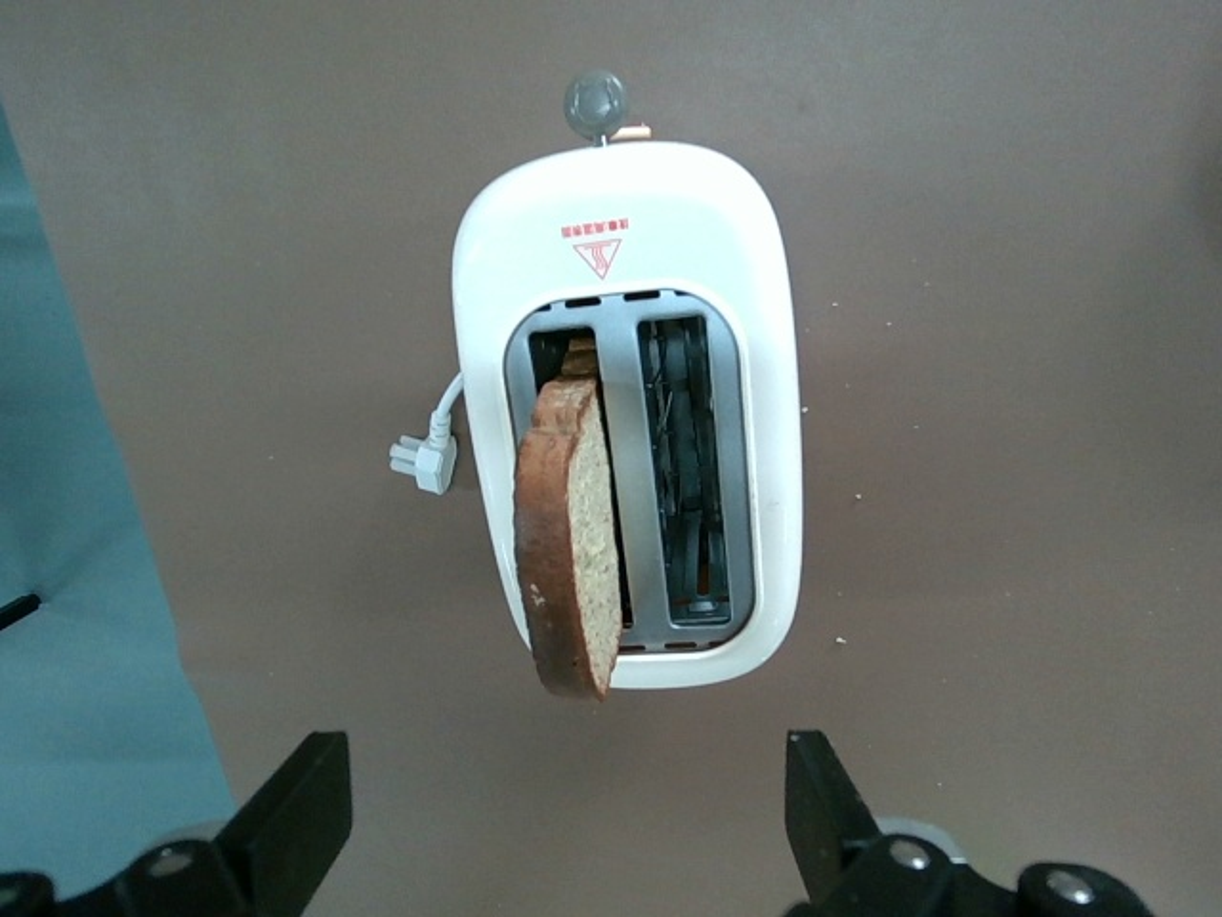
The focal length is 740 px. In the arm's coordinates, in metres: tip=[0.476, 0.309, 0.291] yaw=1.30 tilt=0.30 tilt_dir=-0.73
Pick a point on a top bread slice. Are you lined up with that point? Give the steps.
Top bread slice: at (566, 553)
Where the gripper would land: (638, 496)
Offset right in the picture ≈ -0.015 m
Offset up in the picture ≈ 0.012 m (measured parallel to the ground, though from here the point appears below the landing spot)
Picture right, in the arm's axes = (cos(yaw), sin(yaw)) = (cos(1.30), sin(1.30)) = (0.267, 0.964)
Picture up, in the arm's axes = (-sin(yaw), cos(yaw)) = (-0.964, 0.267)
Move = offset right × picture right + offset up × picture up = -0.015 × (0.267, 0.964) + 0.012 × (-0.964, 0.267) = (-0.016, -0.011) m
New position = tip + move = (0.476, 0.309) + (-0.016, -0.011) = (0.460, 0.298) m
Length of the move = √((-0.016)² + (-0.011)²) = 0.019 m
Lined up (within 0.02 m)? 0.019 < 0.02, so yes
